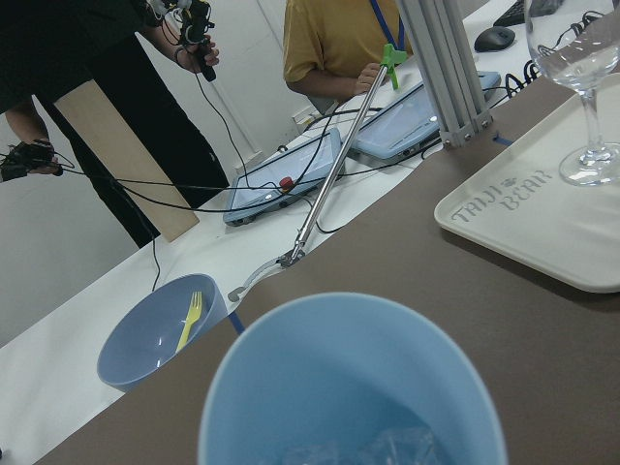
### What's the front-to-back distance from the spot at pixel (544, 318) to the spot at pixel (80, 342), relative to the camera?
It's 56.5 centimetres farther away.

### How far into the scene is the spot at pixel (414, 374), counting from the camera?
Maybe 18.8 centimetres.

### If I drew a straight line from the spot at pixel (80, 342) to the spot at pixel (577, 337), how long would it be?
Around 89.7 centimetres.

### How far is the spot at pixel (577, 337) from me, looking through this camera?
Looks like 32.6 centimetres.

### Could you estimate how far the spot at pixel (244, 416) is from the camera?
18.2 centimetres or so.

